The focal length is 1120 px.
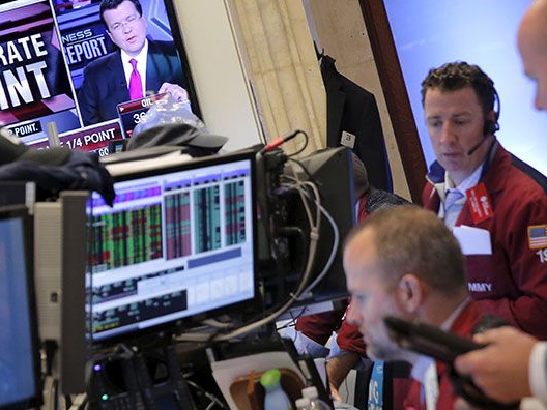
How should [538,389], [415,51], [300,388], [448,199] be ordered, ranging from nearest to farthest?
[538,389] → [300,388] → [448,199] → [415,51]

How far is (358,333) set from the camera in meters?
3.89

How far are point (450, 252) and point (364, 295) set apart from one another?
0.60ft

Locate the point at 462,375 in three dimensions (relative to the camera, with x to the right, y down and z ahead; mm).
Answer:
(292, 264, 1754)

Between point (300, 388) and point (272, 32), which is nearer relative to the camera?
point (300, 388)

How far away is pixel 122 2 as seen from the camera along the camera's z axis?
565 cm

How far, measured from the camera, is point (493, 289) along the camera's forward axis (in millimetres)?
3168

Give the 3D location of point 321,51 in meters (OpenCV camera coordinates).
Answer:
(0.26, -0.85, 6.25)

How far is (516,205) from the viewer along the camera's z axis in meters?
3.14

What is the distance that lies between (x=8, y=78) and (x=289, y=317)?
302cm

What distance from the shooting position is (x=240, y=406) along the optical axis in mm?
2778

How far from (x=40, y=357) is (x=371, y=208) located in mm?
2351

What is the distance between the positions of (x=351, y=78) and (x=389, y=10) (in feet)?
1.70

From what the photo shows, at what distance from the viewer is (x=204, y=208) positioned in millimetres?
2681

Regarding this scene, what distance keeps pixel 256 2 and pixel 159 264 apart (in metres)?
3.47

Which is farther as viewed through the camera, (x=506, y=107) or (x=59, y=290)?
(x=506, y=107)

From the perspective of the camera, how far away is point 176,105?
531 centimetres

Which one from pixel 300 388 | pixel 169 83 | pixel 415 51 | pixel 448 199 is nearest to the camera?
pixel 300 388

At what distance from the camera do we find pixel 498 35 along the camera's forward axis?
23.7 feet

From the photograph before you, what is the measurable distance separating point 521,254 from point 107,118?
3.02 metres

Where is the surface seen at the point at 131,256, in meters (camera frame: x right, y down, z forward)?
(-0.32, 0.12, 2.52)

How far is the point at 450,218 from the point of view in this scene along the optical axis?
11.1 feet

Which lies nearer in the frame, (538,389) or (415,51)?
(538,389)
